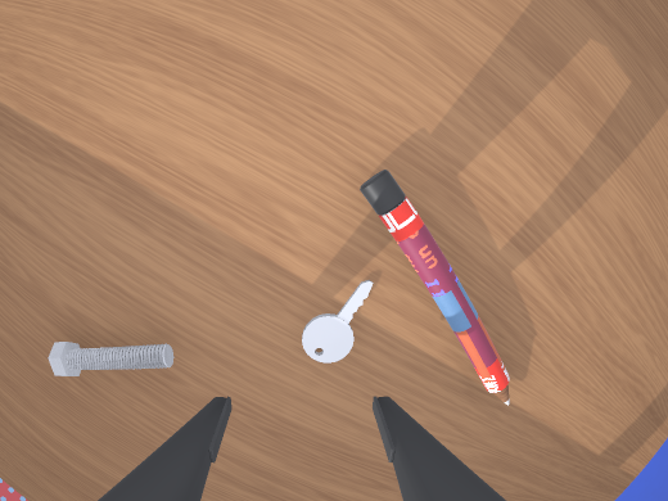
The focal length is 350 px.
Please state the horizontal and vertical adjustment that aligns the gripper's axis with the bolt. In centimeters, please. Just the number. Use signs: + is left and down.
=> (10, -1)
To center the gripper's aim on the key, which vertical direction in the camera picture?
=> up
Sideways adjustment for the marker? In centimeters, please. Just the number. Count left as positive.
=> -6
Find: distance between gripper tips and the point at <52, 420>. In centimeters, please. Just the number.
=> 18
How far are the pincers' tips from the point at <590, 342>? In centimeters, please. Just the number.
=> 18
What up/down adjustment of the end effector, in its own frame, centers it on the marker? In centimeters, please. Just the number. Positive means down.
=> -6
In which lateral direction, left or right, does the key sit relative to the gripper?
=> right
